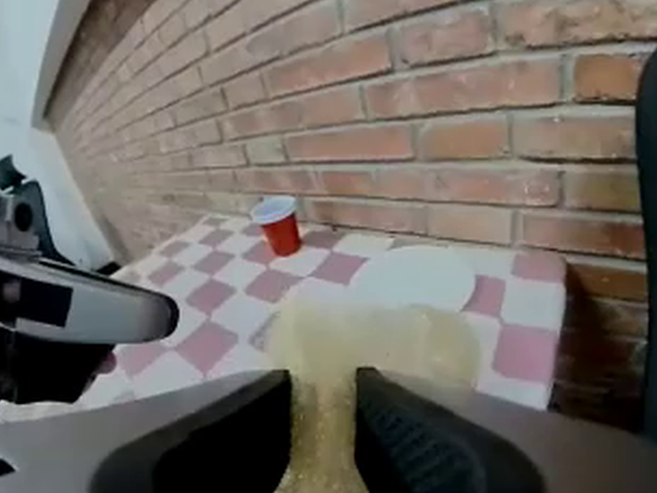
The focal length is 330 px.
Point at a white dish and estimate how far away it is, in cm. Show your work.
Pixel: (405, 275)
Opposite edges: (358, 273), (474, 281)
Size in pixels = √((474 − 358)² + (281 − 273)²) = 116 px
Actual size ≈ 15.3 cm
Distance = focal length × actual size / size in pixels = 330 × 15.3 / 116 = 43.5 cm
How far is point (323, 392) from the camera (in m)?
0.111
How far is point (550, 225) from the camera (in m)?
0.359
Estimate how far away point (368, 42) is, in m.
0.401
